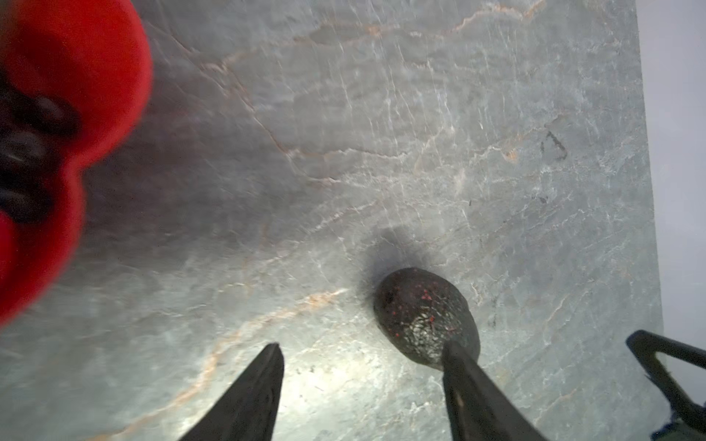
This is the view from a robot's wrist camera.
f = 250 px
The gap from the gripper tips to the dark bumpy avocado seen at (420, 307) is around 0.073 meters.
The gap from the gripper tips to the red fruit bowl seen at (77, 51) is around 0.189 meters.
